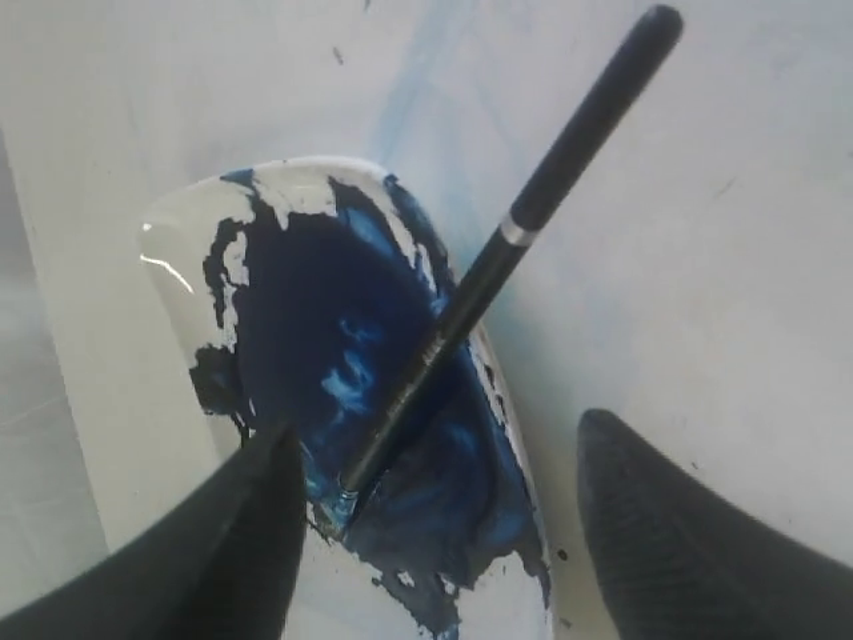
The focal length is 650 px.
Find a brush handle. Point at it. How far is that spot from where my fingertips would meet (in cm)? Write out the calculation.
Where the fingertips would meet: at (433, 474), depth: about 12.0 cm
Brush handle: at (653, 36), depth: about 15.2 cm
Forward = object depth - fingertip depth = 15.2 - 12.0 = 3.2 cm
Right of the fingertips: about 5.1 cm
Down from the fingertips: about -9.2 cm
Straight-line distance = sqrt(forward^2 + right^2 + down^2) = sqrt(3.2^2 + 5.1^2 + (-9.2)^2) = 11.0 cm
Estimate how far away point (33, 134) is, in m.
0.503
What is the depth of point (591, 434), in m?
0.106
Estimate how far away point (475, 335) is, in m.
0.215
